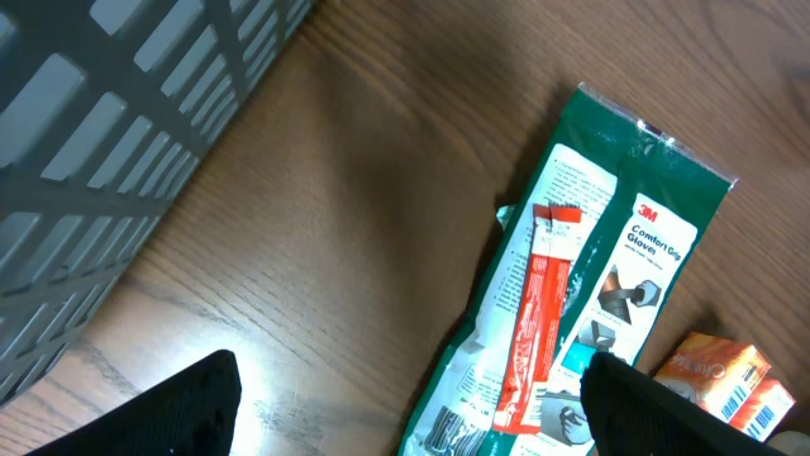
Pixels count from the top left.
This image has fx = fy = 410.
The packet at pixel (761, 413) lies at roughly 284 millimeters from the camera.
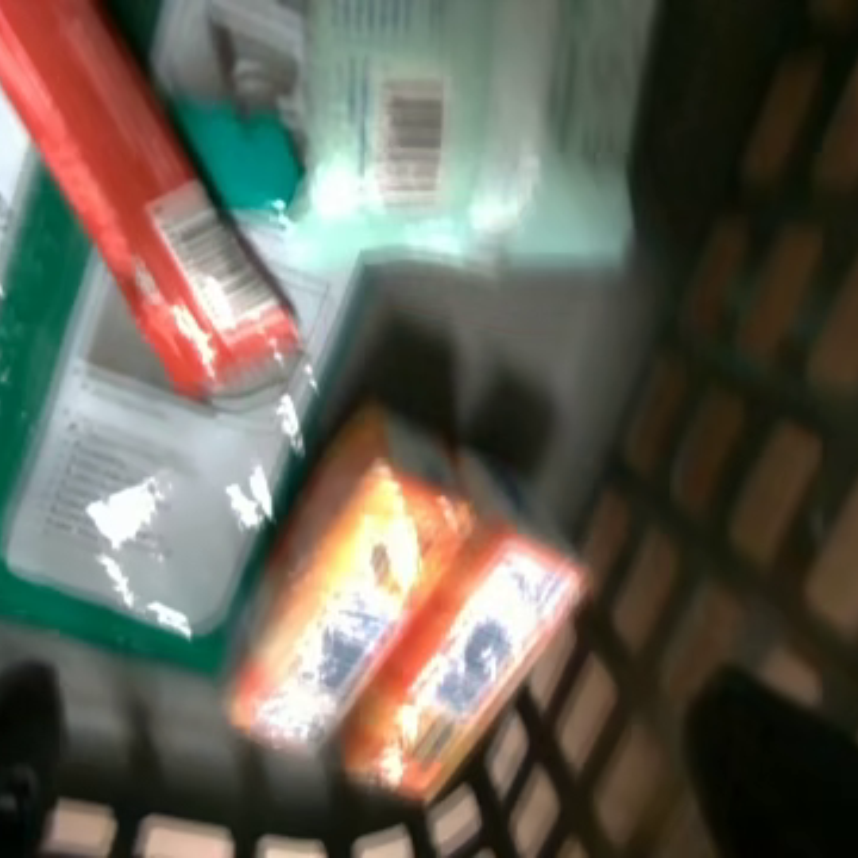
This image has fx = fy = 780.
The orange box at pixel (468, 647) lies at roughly 183 millimeters from the camera.
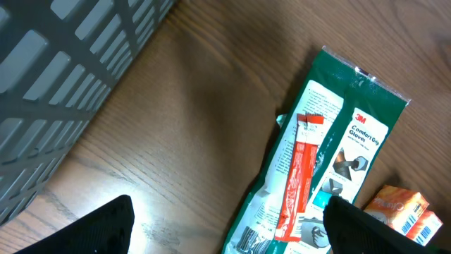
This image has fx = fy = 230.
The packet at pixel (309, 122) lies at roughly 268 millimeters from the camera.
